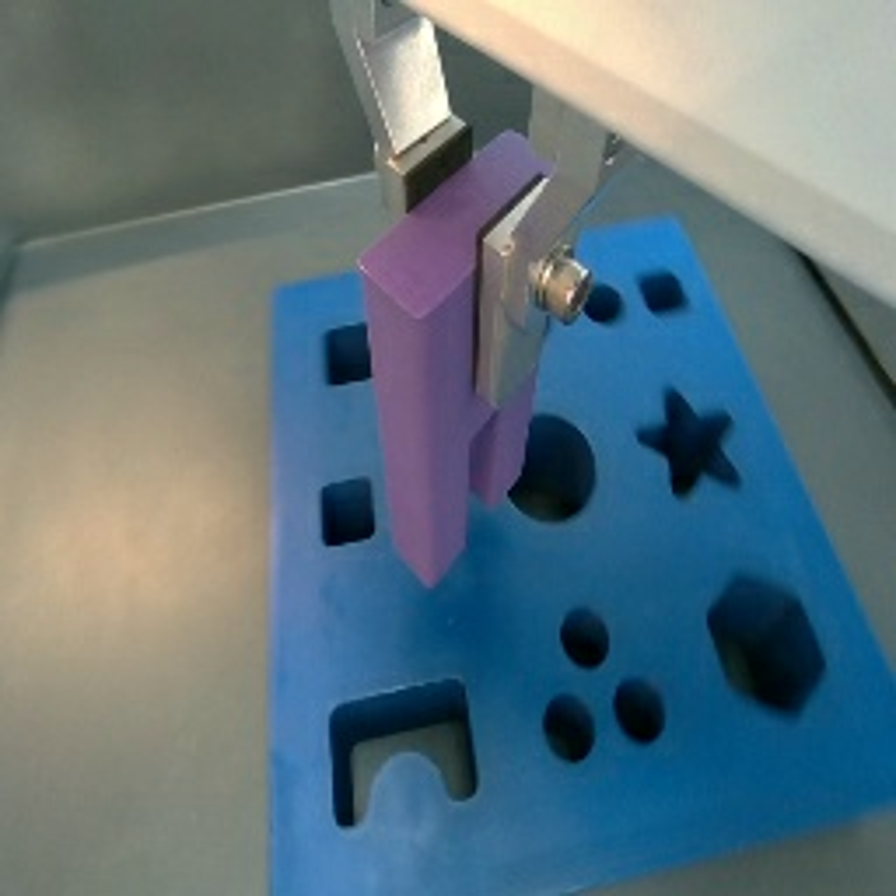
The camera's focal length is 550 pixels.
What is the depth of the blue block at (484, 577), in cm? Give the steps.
True size: about 22.3 cm
Opposite edges: (276, 614), (817, 520)
Apparent size = sqrt((817 - 276)^2 + (614 - 520)^2) = 549 px
Distance = focal length * true size / apparent size = 550 * 22.3 / 549 = 22.3 cm
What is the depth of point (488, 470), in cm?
19.3
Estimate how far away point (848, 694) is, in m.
0.20
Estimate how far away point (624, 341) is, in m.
0.27
